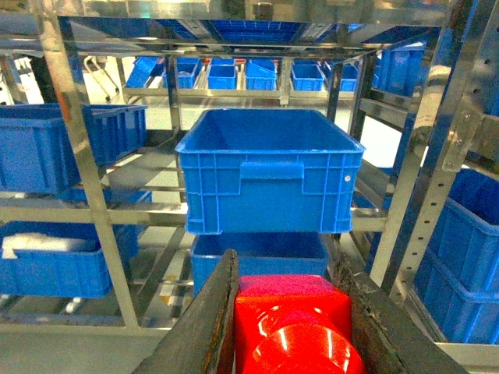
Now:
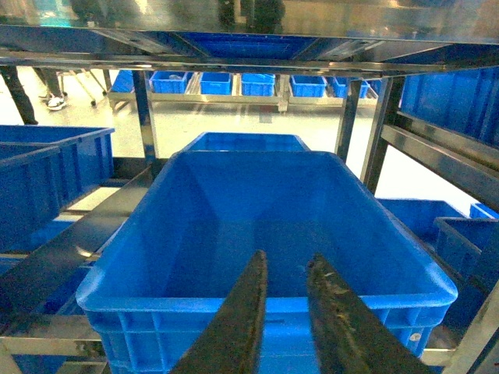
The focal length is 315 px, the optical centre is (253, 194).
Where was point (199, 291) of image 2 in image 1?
hidden
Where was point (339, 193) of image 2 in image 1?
[320, 135]
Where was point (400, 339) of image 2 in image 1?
[339, 176]
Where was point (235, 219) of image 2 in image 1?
hidden
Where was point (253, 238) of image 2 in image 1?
hidden
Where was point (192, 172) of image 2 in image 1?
[216, 125]
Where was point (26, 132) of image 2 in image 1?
hidden
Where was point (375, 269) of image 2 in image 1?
hidden
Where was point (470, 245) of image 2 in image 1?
hidden
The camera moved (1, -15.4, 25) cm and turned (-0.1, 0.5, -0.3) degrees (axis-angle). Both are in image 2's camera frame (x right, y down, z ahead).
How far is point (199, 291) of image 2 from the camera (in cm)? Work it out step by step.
Match in image 1: hidden, so can't triangulate
Estimated depth ≈ 50.3 cm
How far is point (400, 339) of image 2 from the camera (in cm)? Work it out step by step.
Match in image 1: (339, 176)
Lens distortion: small
Without the rotation = (339, 176) rotated by (0.1, -0.5, 0.3) degrees = (336, 176)
Shift in y = 176 - 339 = -163 px
Pixels from centre = 176 - 194 = -18 px
Depth = (focal length · move down - pixels from centre · move ahead) / shift = (315 · (-15.4) - (-18) · 25) / (-163) = (-4851 - (-450)) / (-163) = -4401 / (-163) = 27.0 cm
